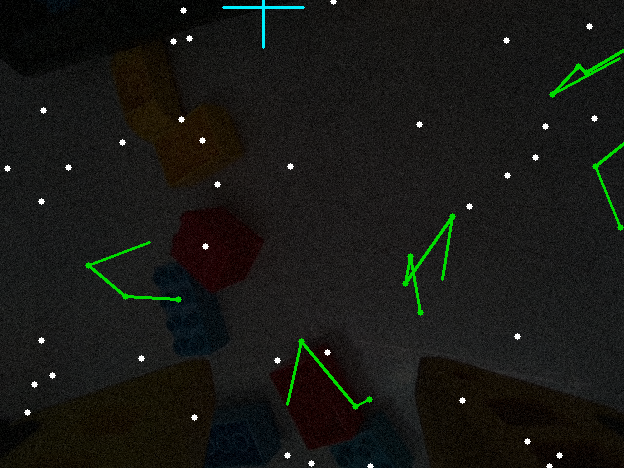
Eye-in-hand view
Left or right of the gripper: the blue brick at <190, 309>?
I'm going with left.
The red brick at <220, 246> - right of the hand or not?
nope
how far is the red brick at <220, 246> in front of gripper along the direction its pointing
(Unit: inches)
That'd be 4.6 inches.
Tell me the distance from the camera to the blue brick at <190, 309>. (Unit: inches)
The blue brick at <190, 309> sits about 9.8 inches away.
